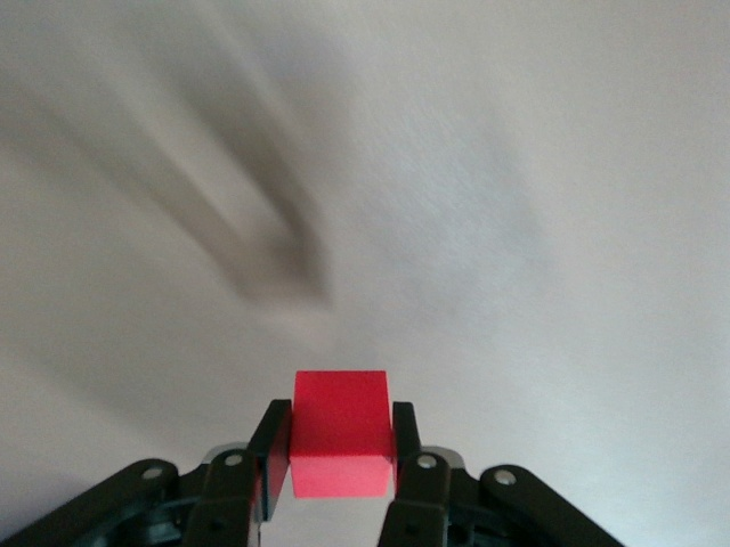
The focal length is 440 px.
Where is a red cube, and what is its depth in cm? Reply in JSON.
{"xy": [340, 433], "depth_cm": 14.7}
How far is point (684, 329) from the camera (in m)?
0.258
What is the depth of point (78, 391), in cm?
23.2
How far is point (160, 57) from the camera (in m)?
0.148
